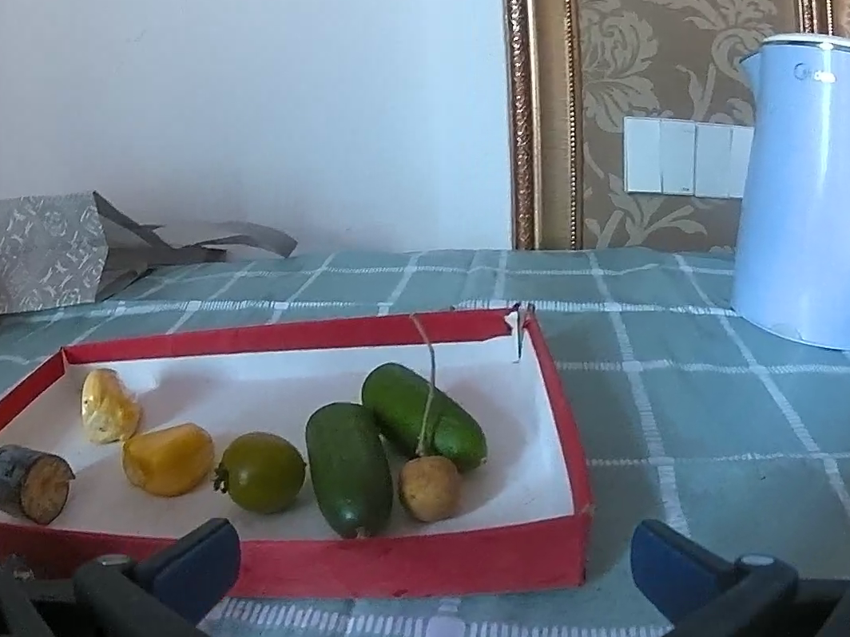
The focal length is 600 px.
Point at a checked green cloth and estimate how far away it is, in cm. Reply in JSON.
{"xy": [812, 480], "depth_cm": 24.3}
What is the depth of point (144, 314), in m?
0.508
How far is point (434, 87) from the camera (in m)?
0.709
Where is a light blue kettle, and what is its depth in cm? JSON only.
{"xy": [844, 193], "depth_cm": 34.2}
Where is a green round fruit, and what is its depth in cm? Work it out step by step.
Position in the image: (260, 471)
Edges: (222, 455), (301, 490)
Size in pixels = sqrt((301 - 222)**2 + (490 - 455)**2) = 86 px
Real size ~ 3.7 cm
Distance from the camera = focal length * real size / size in pixels = 600 * 3.7 / 86 = 25.8 cm
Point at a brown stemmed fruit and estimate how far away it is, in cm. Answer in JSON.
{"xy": [427, 487], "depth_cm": 22.8}
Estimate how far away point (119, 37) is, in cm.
70.6
